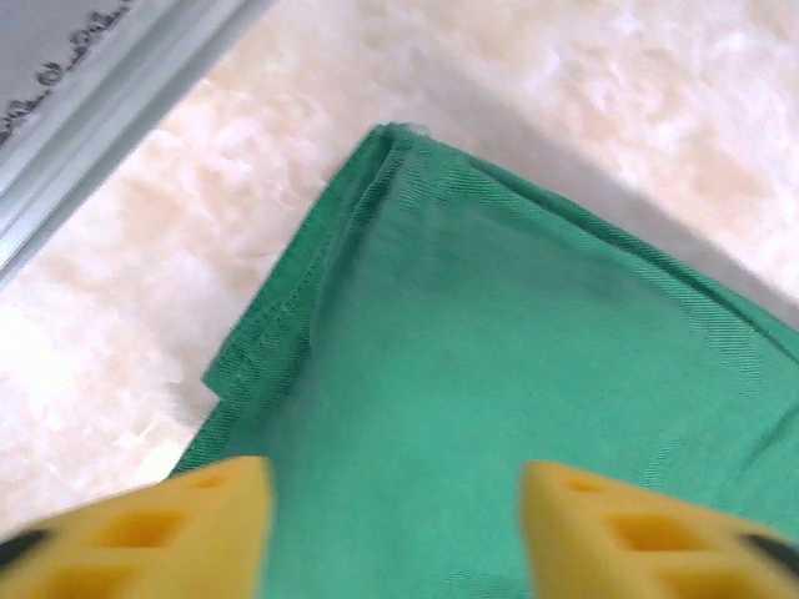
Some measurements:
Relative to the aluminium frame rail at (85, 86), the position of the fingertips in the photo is lower.
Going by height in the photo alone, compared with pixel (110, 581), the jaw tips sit higher.
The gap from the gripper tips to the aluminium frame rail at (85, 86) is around 0.23 m.
